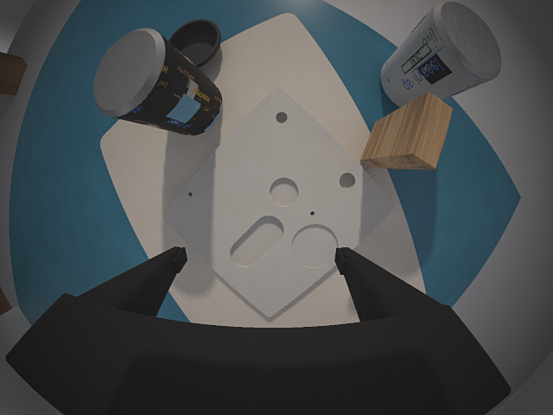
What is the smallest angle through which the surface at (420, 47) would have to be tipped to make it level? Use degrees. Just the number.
90
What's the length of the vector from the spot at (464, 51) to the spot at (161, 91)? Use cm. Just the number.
19.4
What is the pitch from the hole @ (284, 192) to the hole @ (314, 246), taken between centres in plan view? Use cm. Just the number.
6.4
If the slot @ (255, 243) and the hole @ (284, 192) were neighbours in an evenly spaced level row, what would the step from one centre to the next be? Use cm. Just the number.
6.0
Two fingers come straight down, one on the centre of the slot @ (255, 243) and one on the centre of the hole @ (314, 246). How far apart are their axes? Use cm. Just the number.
6.1
